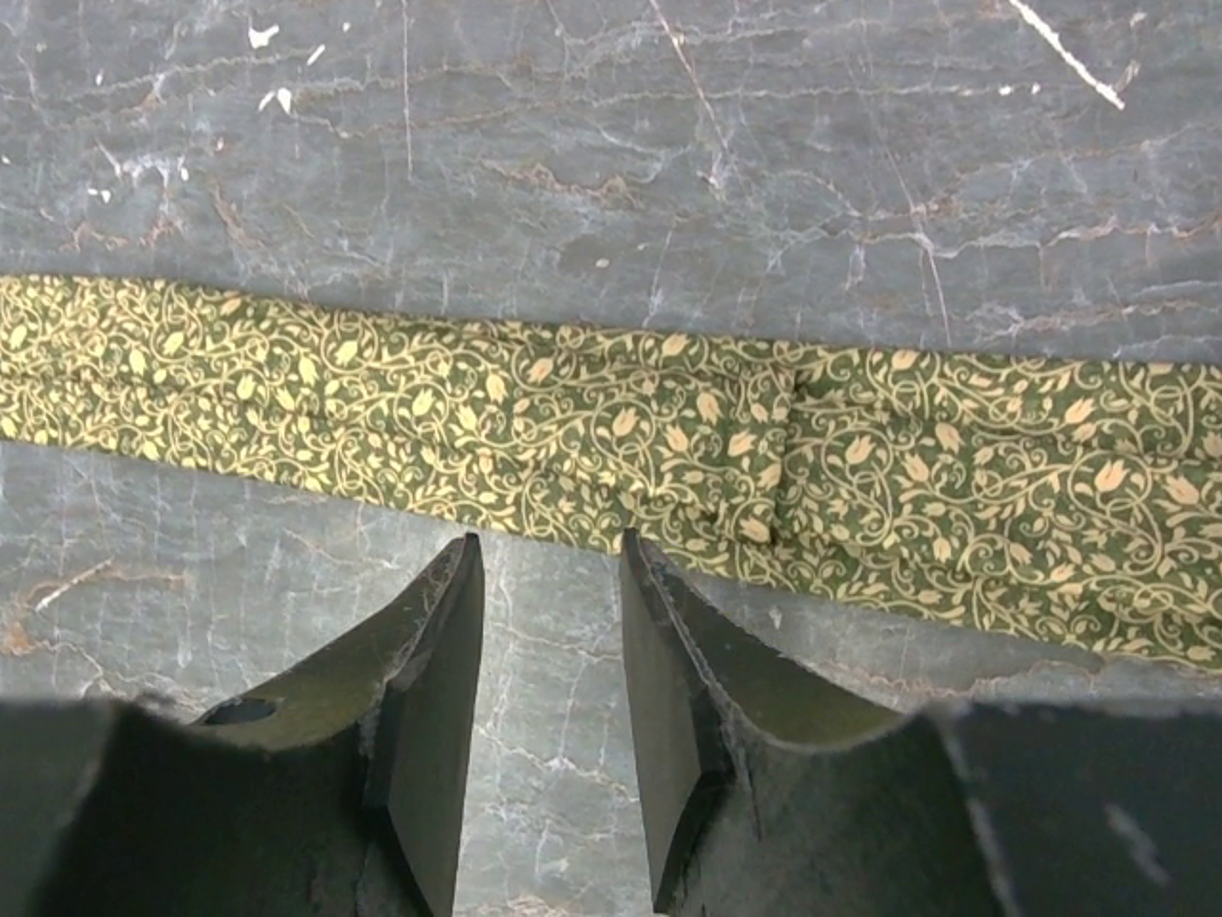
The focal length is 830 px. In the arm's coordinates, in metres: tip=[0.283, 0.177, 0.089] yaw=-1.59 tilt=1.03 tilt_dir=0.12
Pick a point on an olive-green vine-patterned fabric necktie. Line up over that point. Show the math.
Olive-green vine-patterned fabric necktie: at (1112, 507)
Spot straight below the gripper: (621, 558)
Offset right in the image ≈ 0.119 m
Offset up in the image ≈ 0.011 m
Image right, in the arm's axes = (cos(yaw), sin(yaw)) = (cos(-1.59), sin(-1.59)) = (-0.019, -1.000)
Image up, in the arm's axes = (-sin(yaw), cos(yaw)) = (1.000, -0.019)
Move = offset right × image right + offset up × image up = 0.119 × (-0.019, -1.000) + 0.011 × (1.000, -0.019) = (0.009, -0.119) m
Goal = tip + move = (0.283, 0.177) + (0.009, -0.119) = (0.292, 0.058) m
Length of the move = √(0.009² + (-0.119)²) = 0.119 m
Lined up already (within 0.02 m)? 0.119 ≥ 0.02, so no
